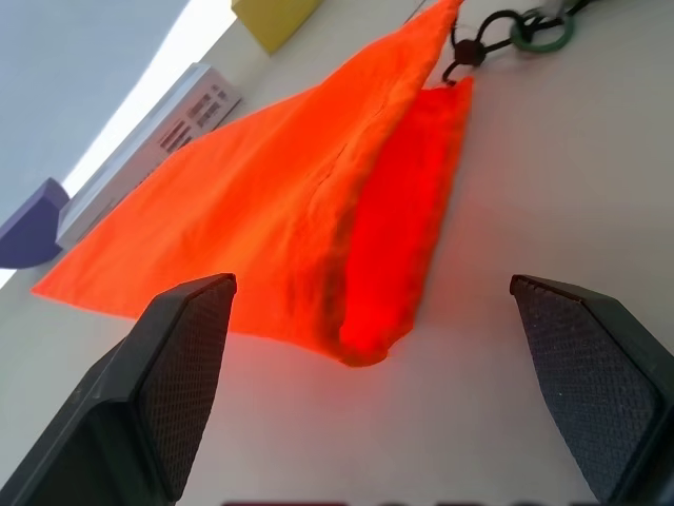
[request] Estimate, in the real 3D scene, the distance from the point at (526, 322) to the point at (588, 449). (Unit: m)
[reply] My estimate is 0.035 m.
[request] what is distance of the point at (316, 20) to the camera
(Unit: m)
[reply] It's 0.358 m away.
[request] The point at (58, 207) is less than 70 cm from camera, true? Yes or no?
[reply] Yes
